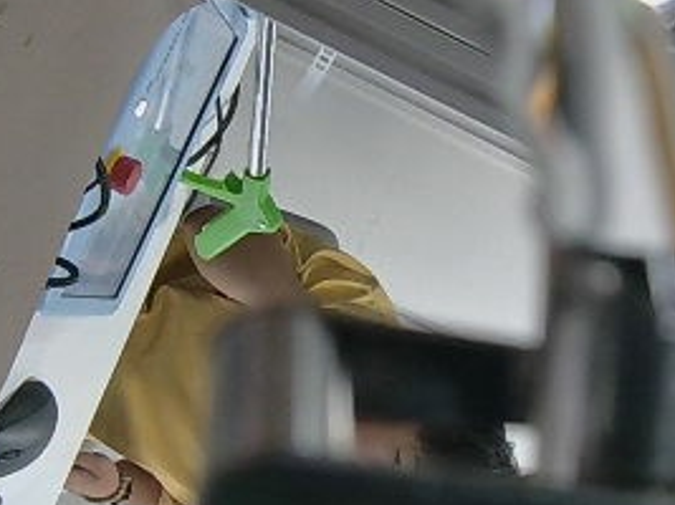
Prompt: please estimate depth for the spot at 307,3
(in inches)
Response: I'd estimate 22.4 inches.

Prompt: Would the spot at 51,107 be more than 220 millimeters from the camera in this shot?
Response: Yes

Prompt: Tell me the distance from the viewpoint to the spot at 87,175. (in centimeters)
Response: I'd estimate 62.8 centimeters.

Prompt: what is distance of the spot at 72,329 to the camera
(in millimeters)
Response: Looks like 1133 millimeters.

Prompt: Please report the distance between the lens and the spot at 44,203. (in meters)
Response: Roughly 0.582 meters from the viewpoint.

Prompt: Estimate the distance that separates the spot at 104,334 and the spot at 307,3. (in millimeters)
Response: 760 millimeters

